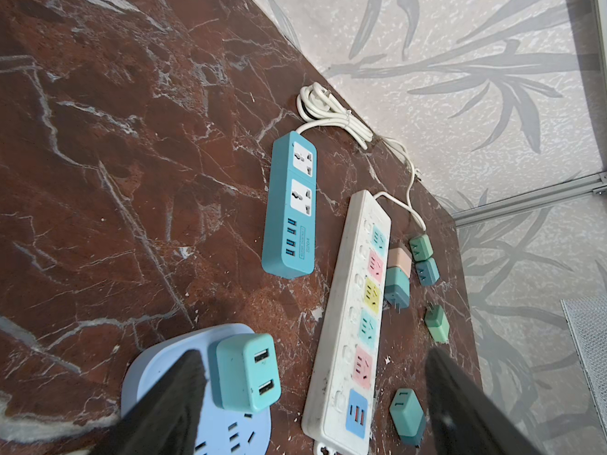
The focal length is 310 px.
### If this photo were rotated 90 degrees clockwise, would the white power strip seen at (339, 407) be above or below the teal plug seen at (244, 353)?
Below

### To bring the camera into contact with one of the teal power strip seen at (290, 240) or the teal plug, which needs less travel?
The teal plug

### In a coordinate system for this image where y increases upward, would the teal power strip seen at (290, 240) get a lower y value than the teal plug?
No

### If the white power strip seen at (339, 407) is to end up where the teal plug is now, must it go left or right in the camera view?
Left

